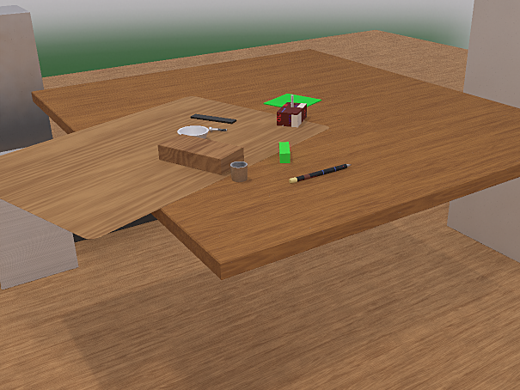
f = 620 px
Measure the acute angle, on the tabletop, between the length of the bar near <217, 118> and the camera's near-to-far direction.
About 63 deg

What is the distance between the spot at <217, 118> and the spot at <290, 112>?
About 6.7 inches

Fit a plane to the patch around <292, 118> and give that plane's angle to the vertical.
About 1 deg

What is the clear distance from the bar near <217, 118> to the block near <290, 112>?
About 3.8 inches

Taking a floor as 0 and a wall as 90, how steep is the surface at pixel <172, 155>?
About 90 deg

